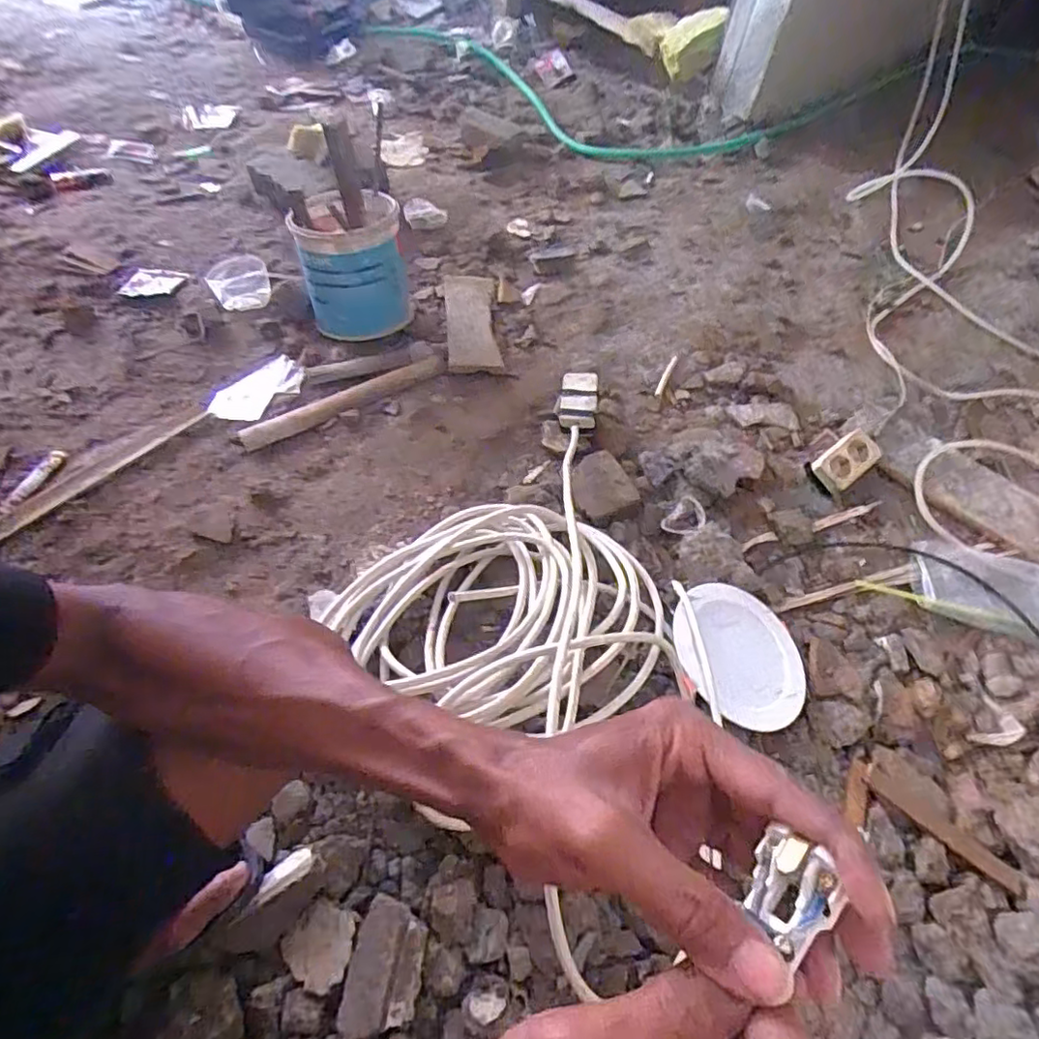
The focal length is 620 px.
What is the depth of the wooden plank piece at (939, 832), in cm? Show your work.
Edges: (866, 769), (1024, 893)
True size ≈ 21.8 cm
Size in pixels = √((1024 − 866)² + (893 − 769)²) = 201 px
Depth = focal length × true size ÷ size in pixels = 620 × 21.8 ÷ 201 = 67.2 cm
